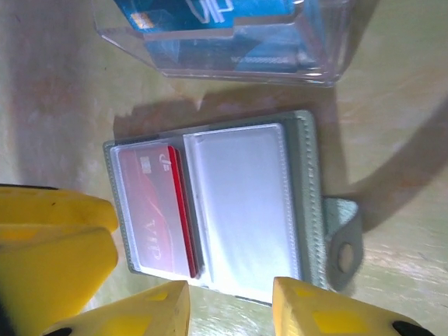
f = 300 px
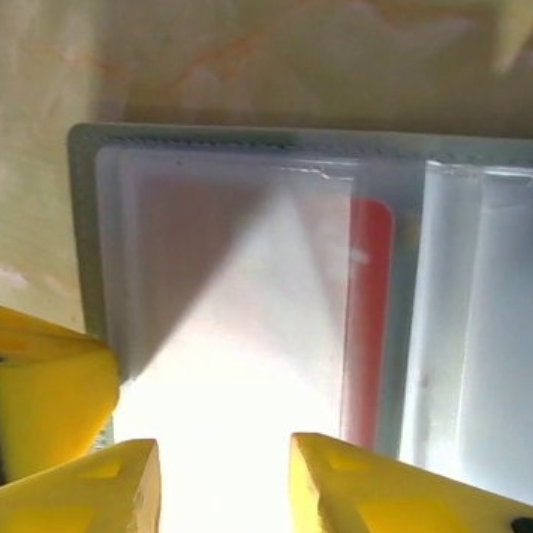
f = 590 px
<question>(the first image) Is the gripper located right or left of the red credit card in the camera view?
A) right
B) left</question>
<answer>A</answer>
